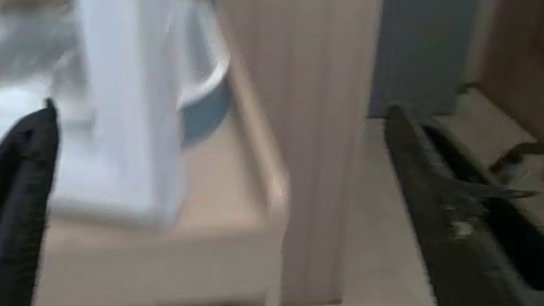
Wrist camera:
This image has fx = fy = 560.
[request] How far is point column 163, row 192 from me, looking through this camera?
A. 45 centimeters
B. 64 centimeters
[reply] A.
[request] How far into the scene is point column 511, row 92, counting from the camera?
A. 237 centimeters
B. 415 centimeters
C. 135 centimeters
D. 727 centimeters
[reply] A.
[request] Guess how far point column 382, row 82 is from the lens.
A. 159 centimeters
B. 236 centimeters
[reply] B.
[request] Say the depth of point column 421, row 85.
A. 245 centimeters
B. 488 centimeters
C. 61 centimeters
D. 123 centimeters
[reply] A.
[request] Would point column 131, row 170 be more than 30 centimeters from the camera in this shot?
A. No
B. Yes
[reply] B.
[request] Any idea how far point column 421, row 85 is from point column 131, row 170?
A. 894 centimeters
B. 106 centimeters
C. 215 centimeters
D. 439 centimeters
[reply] C.
